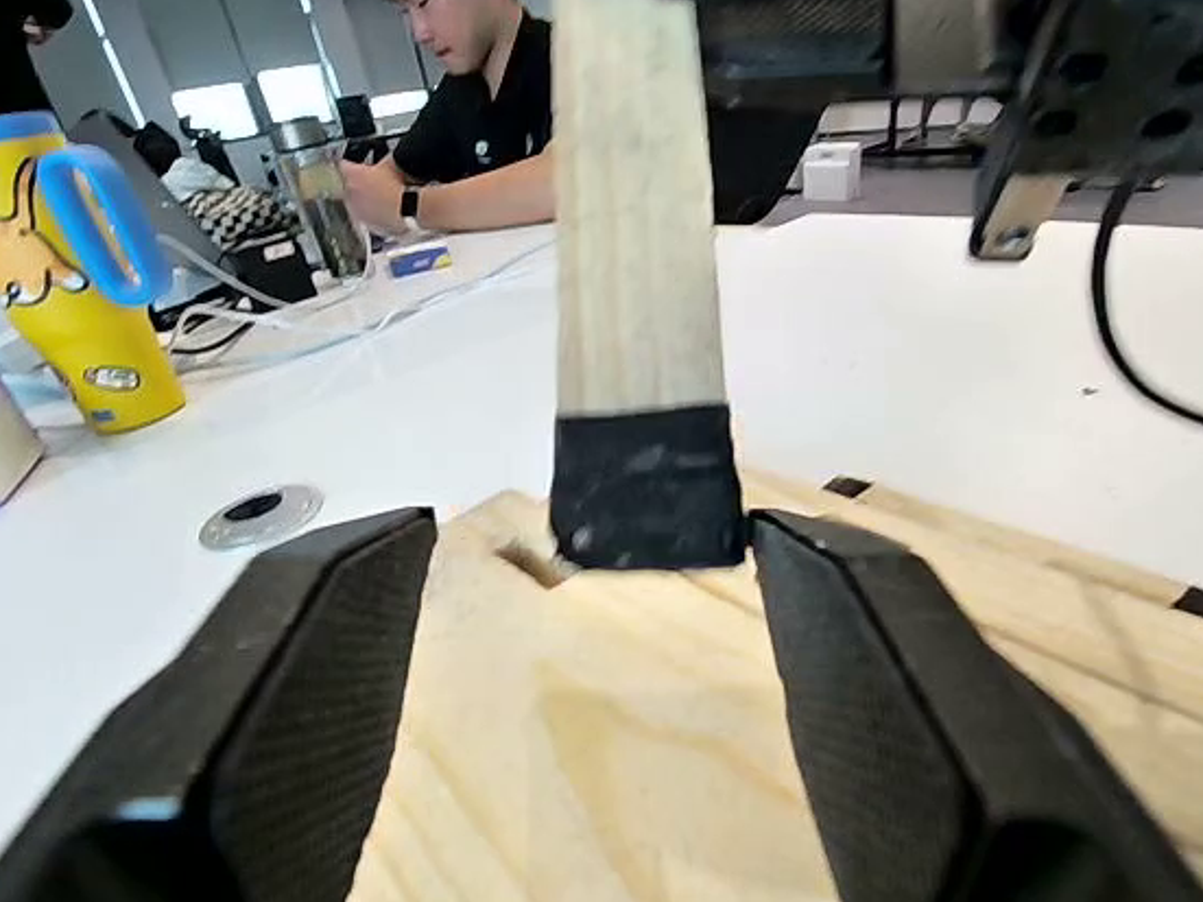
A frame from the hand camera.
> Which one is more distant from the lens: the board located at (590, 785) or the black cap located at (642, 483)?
board
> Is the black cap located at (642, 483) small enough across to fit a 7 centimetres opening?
yes
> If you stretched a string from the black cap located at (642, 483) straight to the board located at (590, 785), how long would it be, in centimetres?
8.1
